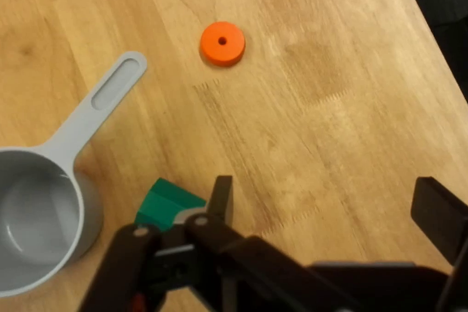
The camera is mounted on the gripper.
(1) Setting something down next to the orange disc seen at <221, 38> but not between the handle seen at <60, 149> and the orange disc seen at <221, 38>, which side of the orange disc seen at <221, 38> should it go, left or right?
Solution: right
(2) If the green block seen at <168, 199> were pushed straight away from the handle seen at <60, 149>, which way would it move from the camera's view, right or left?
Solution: right
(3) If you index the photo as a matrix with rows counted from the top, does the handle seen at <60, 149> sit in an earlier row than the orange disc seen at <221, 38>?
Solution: no
